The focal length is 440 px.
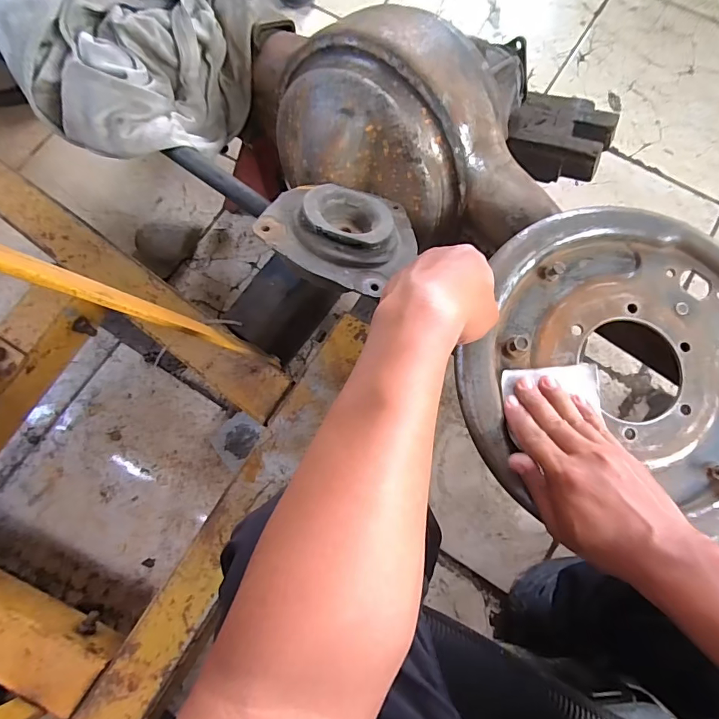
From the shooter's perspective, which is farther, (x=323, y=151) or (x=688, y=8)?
(x=688, y=8)

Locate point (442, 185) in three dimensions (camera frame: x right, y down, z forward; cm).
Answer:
(8.4, -17.1, 44.0)

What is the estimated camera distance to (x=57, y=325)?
2.152 ft

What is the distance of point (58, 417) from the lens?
2.530 ft

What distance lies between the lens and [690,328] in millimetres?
386

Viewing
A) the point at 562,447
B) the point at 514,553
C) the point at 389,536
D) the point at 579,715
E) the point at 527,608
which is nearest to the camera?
the point at 389,536

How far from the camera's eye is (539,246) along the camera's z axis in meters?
0.39

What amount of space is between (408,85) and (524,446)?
12.92 inches

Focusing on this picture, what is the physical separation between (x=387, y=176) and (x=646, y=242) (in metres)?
0.25

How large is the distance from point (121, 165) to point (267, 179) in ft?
1.17

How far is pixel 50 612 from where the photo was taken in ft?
1.83

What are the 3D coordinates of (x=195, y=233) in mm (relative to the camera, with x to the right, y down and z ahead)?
(-285, -220, 805)

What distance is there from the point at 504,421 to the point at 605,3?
1051 mm

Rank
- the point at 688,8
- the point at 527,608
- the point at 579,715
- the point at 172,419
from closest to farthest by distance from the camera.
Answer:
the point at 579,715 < the point at 527,608 < the point at 172,419 < the point at 688,8

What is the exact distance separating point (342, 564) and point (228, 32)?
55.5cm

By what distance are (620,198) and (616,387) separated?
354mm

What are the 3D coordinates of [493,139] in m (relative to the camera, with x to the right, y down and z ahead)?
(0.133, -0.215, 0.435)

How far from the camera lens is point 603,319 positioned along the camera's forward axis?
385 millimetres

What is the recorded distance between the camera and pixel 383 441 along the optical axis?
0.22 meters

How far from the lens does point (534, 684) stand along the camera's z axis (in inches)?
16.89

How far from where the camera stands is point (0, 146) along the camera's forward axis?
94.0cm

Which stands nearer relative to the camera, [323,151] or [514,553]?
[323,151]

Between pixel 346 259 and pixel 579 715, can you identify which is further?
pixel 579 715
